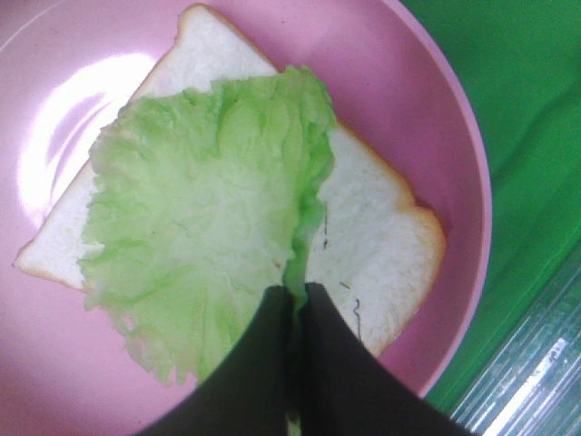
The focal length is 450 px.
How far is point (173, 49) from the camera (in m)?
0.139
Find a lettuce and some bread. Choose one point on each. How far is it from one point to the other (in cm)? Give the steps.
Lettuce: pixel (206, 213), depth: about 13.9 cm
Bread: pixel (378, 245), depth: about 16.4 cm
Difference across the image: about 5.9 cm
Depth difference = 16.4 - 13.9 = 2.5 cm
Straight-line distance = sqrt(difference across the image^2 + depth difference^2) = sqrt(5.9^2 + 2.5^2) = 6.4 cm
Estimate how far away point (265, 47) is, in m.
0.159
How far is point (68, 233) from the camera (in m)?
0.147
